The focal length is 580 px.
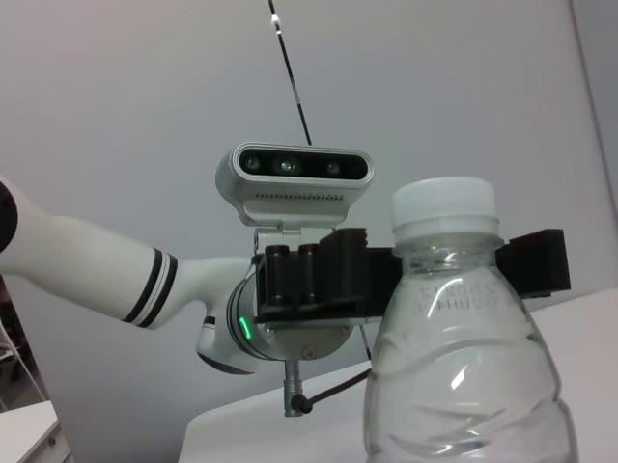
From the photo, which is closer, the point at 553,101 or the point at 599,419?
the point at 599,419

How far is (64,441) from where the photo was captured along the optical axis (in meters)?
1.474

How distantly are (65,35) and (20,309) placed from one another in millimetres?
342

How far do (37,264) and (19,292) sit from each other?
17.82 inches

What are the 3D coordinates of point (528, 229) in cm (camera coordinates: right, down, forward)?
(28.0, -0.5, 77.4)

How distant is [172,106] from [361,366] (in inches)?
16.06

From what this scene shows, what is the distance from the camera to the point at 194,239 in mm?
760

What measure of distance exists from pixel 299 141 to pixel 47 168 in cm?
31.8

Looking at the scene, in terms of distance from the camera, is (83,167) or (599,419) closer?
(599,419)

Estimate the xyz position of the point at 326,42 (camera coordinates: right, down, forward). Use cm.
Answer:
(1.4, -24.1, 74.5)

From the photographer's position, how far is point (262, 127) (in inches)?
29.71

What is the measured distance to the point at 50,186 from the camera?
2.432 ft

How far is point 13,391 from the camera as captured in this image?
8.343ft

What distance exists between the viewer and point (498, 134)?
2.481 feet

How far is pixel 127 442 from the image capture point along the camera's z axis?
30.02 inches

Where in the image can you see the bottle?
[463,358]

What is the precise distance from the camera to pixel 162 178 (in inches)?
29.49

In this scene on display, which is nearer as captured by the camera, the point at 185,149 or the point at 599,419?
the point at 599,419
